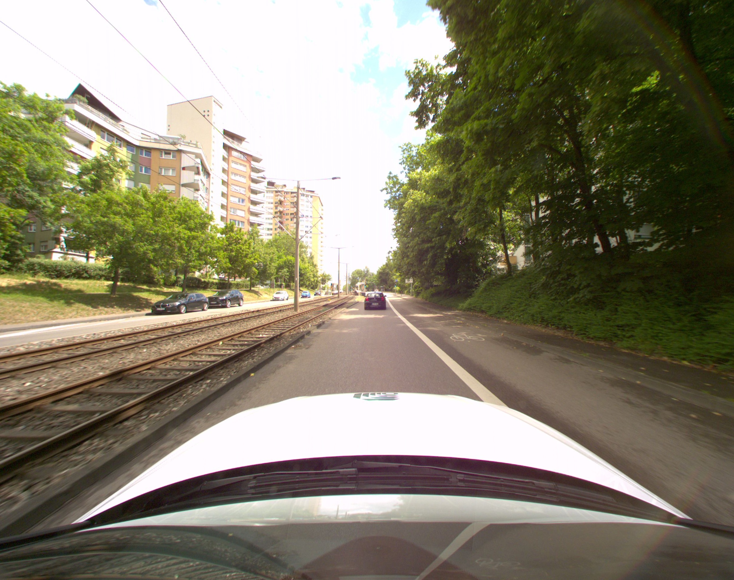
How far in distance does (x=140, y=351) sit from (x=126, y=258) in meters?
17.3

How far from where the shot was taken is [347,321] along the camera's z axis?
13.3m

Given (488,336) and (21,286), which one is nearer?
(488,336)

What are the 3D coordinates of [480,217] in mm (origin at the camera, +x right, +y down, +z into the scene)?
(3382, -2183, 8539)

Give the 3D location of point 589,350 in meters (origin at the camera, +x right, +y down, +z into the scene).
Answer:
(4.88, 1.38, 6.18)

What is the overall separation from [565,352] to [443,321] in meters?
7.23

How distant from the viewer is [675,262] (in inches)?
279

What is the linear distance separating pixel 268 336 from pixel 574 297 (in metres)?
10.1

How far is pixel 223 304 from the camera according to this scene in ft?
79.4

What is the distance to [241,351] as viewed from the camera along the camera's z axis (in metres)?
7.53

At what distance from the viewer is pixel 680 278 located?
688cm

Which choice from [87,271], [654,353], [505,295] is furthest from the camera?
[87,271]

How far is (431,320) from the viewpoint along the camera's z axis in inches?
542

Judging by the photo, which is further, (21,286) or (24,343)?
(21,286)

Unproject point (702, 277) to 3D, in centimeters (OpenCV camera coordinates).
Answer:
(788, -26, 654)

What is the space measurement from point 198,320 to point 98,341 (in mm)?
5609

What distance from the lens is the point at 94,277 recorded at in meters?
25.0

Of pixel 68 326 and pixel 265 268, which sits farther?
pixel 265 268

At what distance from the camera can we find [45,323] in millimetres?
12792

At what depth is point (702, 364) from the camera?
4954 millimetres

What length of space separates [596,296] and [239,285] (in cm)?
5153

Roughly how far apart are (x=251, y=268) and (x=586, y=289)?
37832 millimetres

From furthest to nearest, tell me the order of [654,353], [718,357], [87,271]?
[87,271] → [654,353] → [718,357]
